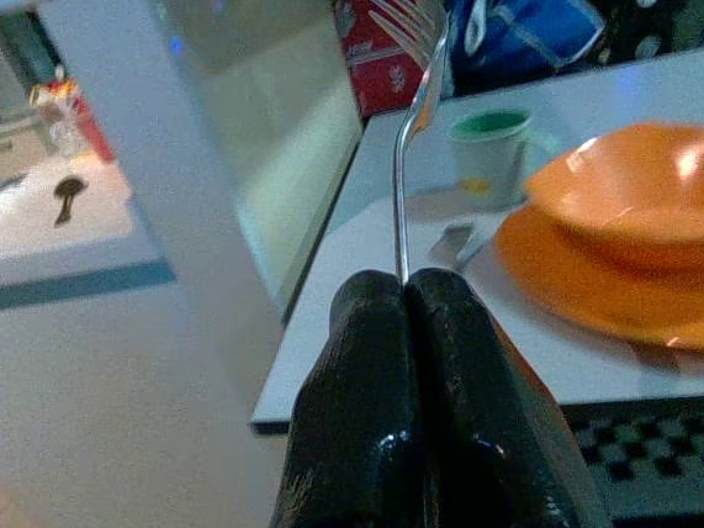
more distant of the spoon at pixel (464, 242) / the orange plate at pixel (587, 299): the spoon
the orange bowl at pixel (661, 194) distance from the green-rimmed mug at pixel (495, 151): 0.136 metres
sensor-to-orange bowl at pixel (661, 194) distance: 0.381 metres
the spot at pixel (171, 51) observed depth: 0.363 metres
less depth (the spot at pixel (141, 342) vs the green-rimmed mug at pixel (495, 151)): the green-rimmed mug at pixel (495, 151)
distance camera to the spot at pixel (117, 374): 0.596 metres
